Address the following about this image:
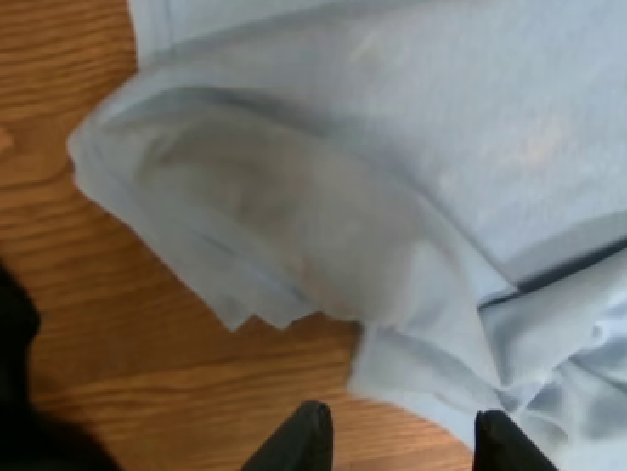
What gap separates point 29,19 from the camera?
24.4cm

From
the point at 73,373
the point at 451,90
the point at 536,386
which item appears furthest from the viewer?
the point at 73,373

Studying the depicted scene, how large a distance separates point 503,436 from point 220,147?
0.20m

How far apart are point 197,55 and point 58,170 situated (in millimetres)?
79

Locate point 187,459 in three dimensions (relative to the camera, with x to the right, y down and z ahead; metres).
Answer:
(-0.062, 0.114, 0.293)

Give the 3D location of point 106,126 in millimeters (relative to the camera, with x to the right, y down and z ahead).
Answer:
(-87, -47, 253)

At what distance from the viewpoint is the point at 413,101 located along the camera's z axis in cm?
23.9

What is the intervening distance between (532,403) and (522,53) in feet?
0.56

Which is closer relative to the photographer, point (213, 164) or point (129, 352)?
point (213, 164)

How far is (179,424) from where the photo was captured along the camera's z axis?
0.945 feet

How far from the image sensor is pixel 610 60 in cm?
22.6

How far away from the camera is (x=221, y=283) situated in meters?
0.27

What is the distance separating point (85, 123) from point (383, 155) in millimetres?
128

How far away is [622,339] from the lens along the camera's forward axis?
25.8 cm

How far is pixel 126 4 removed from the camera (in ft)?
0.79

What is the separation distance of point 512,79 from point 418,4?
52 mm

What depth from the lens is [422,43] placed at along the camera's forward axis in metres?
0.23

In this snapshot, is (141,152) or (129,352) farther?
(129,352)

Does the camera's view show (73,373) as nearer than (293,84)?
No

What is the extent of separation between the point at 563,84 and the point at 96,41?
19.9cm

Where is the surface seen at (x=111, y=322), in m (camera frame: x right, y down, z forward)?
(-0.092, 0.040, 0.276)

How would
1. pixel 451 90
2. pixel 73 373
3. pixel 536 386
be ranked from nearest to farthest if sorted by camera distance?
pixel 451 90 → pixel 536 386 → pixel 73 373

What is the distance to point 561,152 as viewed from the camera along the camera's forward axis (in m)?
0.24
